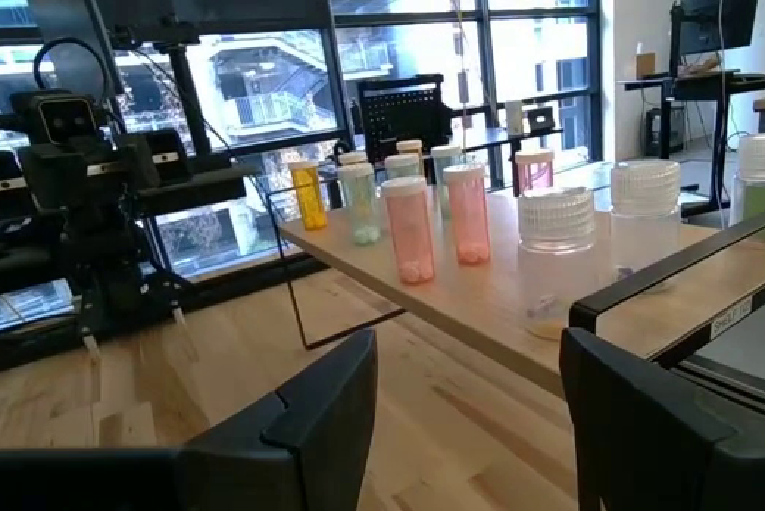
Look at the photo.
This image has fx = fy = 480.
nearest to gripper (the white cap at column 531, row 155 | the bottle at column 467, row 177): the bottle
